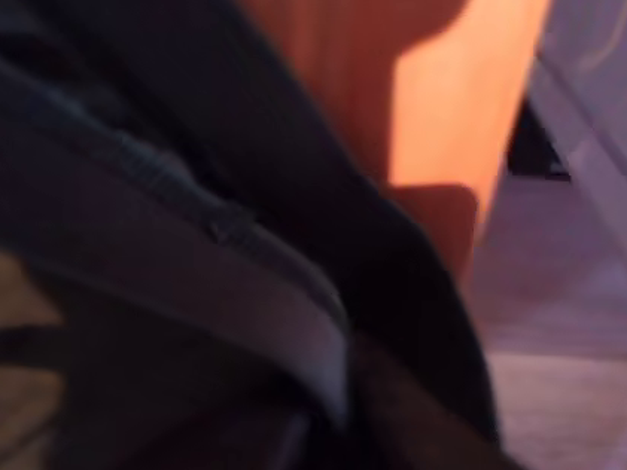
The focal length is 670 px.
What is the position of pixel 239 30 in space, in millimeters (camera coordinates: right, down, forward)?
(-14, -39, 126)

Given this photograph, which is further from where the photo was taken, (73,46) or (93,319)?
(93,319)

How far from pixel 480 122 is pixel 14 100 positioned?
0.093 metres

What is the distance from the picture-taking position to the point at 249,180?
137 millimetres

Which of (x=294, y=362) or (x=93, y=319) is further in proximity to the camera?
(x=93, y=319)

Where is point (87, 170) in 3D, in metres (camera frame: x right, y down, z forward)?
(-0.040, -0.012, 0.120)

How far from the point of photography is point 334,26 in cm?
13.2

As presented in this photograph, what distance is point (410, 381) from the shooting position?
0.355ft

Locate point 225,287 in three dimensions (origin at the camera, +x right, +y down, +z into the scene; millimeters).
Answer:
(-15, 9, 113)

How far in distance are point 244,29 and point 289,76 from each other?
0.041 ft

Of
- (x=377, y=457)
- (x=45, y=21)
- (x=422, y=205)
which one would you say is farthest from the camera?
(x=422, y=205)

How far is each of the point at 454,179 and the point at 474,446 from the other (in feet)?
0.249

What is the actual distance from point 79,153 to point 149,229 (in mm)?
20

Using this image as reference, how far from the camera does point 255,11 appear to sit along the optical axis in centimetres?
13.0

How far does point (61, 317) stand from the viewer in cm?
16.3

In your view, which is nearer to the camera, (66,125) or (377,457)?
(377,457)

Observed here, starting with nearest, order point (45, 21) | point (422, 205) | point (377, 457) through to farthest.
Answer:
1. point (377, 457)
2. point (45, 21)
3. point (422, 205)

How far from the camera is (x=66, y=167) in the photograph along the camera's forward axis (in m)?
0.119

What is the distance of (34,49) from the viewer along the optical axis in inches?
4.95

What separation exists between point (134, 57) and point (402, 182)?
0.063 m

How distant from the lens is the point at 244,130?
0.134 m

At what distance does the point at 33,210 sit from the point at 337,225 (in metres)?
0.060

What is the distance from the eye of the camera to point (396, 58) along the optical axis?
0.448 feet
